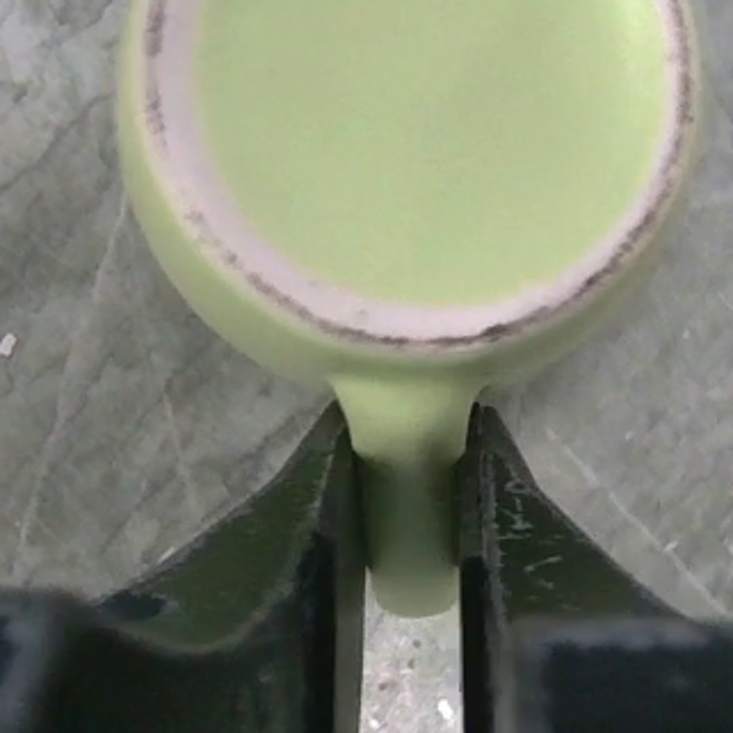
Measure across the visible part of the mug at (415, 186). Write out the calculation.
Physical size: about 5.6 cm
Endpoints: (129, 21), (617, 304)
Apparent size = sqrt((617 - 129)^2 + (304 - 21)^2) = 564 px
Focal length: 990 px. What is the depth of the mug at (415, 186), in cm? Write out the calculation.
Depth = focal length * physical size / apparent size = 990 * 5.6 / 564 = 9.8 cm
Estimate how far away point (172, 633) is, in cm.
6.7
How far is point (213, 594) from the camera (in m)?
0.077
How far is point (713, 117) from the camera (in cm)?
20.7
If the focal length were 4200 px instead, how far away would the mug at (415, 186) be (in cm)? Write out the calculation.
Depth = focal length * physical size / apparent size = 4200 * 5.6 / 564 = 41.7 cm
